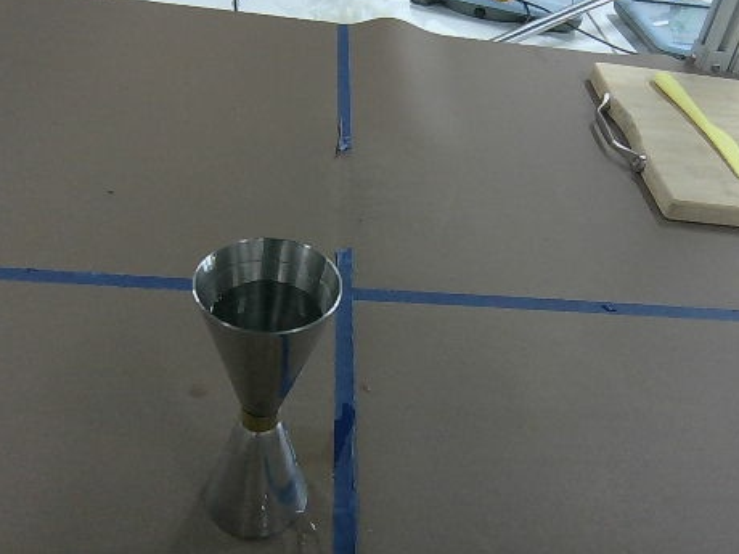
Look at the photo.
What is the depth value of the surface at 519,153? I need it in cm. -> About 57.2 centimeters
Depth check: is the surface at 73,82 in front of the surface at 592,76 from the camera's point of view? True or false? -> True
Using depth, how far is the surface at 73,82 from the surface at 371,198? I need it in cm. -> About 25.4 centimeters
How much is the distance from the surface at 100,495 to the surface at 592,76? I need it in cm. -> About 56.3 centimeters
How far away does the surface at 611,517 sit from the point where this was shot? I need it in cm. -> About 32.8 centimeters
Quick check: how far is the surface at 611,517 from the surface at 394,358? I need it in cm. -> About 12.9 centimeters
